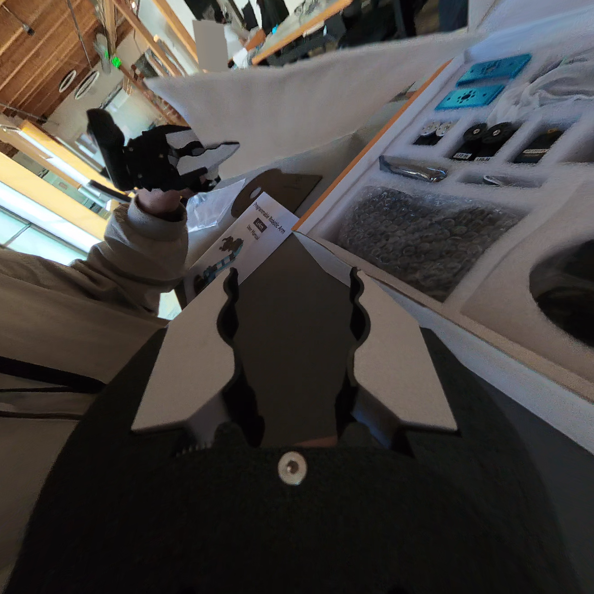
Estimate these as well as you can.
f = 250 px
> Camera-to-dark flat plate seen at (282, 189) range? Answer in a sentence.
Along the camera's viewing axis, the dark flat plate seen at (282, 189) is 54.3 cm out.
> Camera-to-open box seen at (369, 157) range? Answer in a sentence.
Along the camera's viewing axis, the open box seen at (369, 157) is 28.1 cm out.
> Camera-to-white booklet seen at (257, 231) range? Answer in a sentence.
Along the camera's viewing axis, the white booklet seen at (257, 231) is 51.3 cm out.
> Camera-to-spot at (541, 318) range? Answer in a sentence.
Along the camera's viewing axis, the spot at (541, 318) is 13.0 cm out.
> Camera-to-spot at (581, 274) range? Answer in a sentence.
Along the camera's viewing axis, the spot at (581, 274) is 13.0 cm out.
